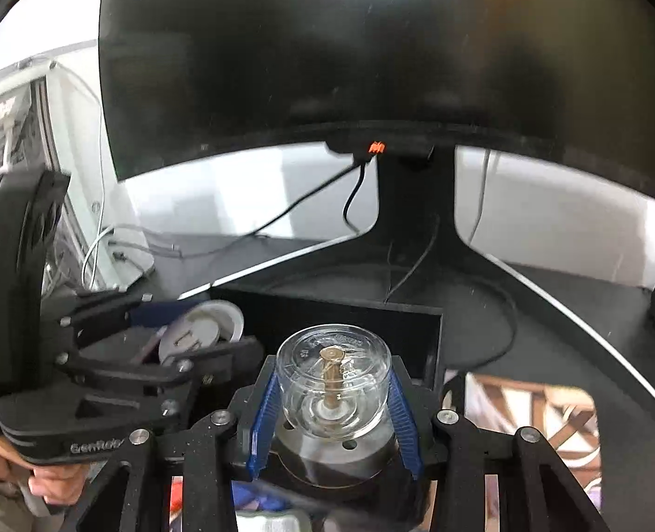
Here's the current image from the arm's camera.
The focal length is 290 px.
- Depth to the spot at (140, 316), please. Report lengths in m. Number only.
= 0.150
- depth check: the spot at (128, 323) vs the spot at (499, 457), which is farther
= spot at (128, 323)
- Where along the depth axis is the spot at (510, 347), counting from the camera (m)? Number only.
= 0.207
- The spot at (510, 347) is how far from the spot at (329, 277) (m)? Number only.
= 0.211
- Does the spot at (329, 277) lie farther from the camera than the spot at (531, 352)? (Y/N)
= Y
- Depth estimate for the spot at (362, 258), please. Report lengths in m. Number only.
= 0.349
